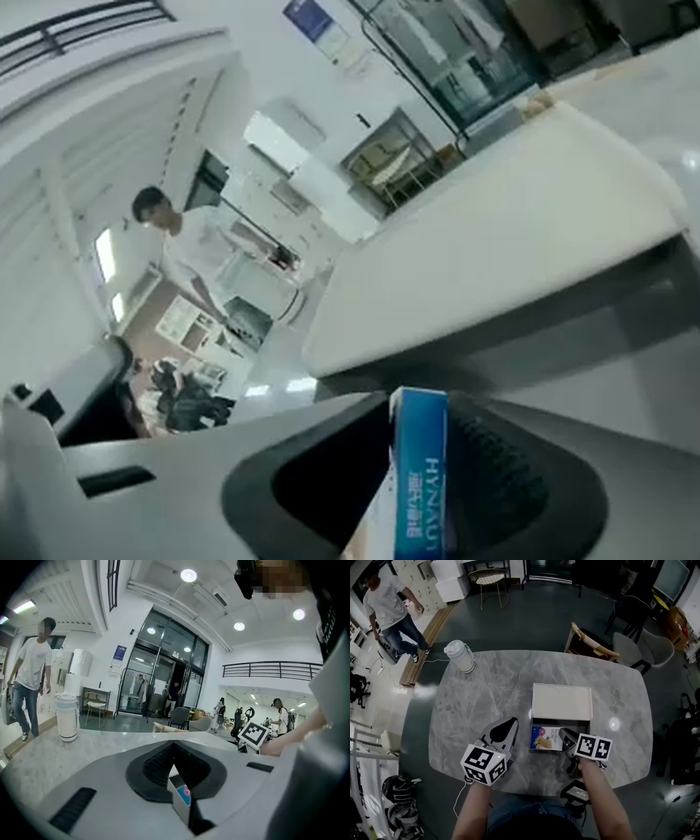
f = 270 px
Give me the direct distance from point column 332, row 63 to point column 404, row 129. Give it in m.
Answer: 0.95
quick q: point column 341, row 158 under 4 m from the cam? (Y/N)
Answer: Y.
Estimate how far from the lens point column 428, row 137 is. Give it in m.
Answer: 2.38
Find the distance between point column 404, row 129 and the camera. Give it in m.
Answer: 2.14
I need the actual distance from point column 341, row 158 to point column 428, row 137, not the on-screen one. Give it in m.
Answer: 0.89
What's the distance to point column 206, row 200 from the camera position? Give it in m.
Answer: 4.65
